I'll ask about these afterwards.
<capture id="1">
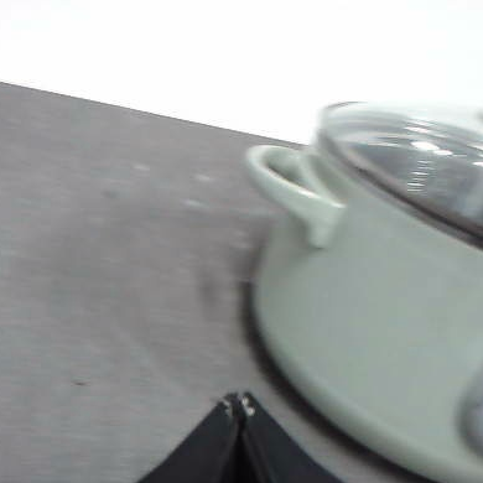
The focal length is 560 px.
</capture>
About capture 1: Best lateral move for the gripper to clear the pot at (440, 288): left.
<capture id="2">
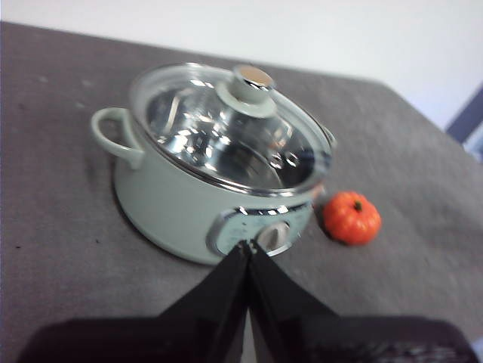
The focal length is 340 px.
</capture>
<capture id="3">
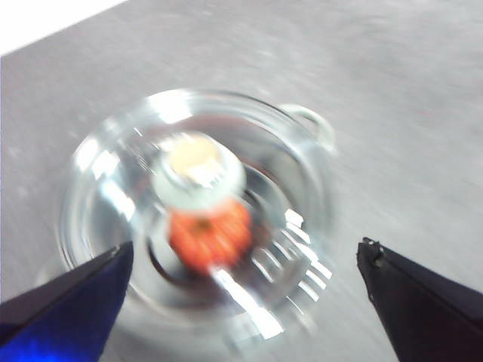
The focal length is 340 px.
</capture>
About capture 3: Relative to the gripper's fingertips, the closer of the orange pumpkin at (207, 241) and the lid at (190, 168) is the lid.
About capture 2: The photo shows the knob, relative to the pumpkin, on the left.
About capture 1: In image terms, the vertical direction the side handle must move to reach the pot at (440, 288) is down.
